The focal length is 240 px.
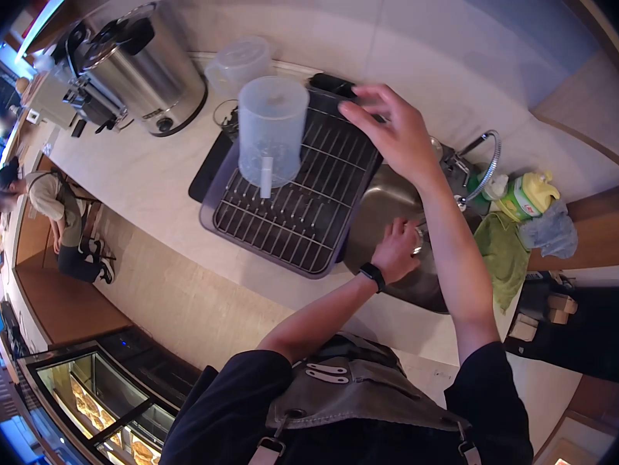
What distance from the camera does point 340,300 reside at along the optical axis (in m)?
0.417

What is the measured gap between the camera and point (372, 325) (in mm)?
560

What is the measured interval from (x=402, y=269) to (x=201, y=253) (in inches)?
19.70

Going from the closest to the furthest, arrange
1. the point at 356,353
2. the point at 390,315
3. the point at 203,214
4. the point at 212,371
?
1. the point at 212,371
2. the point at 356,353
3. the point at 203,214
4. the point at 390,315

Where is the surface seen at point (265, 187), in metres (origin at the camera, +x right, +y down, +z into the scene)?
(-0.089, -0.091, 0.476)

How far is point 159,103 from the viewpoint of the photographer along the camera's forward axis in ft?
1.746

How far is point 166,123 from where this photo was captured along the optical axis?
22.72 inches

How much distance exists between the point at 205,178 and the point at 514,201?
897 mm

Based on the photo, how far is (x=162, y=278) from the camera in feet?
4.844

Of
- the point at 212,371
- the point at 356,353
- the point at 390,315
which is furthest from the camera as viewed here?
the point at 390,315

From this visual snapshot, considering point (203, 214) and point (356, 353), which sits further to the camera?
point (203, 214)

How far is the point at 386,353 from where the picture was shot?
0.470m

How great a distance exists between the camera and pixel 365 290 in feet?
1.404

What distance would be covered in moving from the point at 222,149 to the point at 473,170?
0.765 m

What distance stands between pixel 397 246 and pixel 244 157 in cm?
37.4

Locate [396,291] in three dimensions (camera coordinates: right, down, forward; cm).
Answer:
(31.4, 21.2, 80.3)

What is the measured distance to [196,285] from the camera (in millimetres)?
1445

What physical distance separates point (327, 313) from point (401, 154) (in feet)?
0.951

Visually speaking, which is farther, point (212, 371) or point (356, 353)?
point (356, 353)

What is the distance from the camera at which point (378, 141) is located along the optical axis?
0.252 meters

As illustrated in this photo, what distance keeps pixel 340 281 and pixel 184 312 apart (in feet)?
4.351

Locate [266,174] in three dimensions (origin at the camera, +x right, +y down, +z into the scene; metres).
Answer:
(-0.084, -0.114, 0.451)

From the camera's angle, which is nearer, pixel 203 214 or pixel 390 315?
pixel 203 214
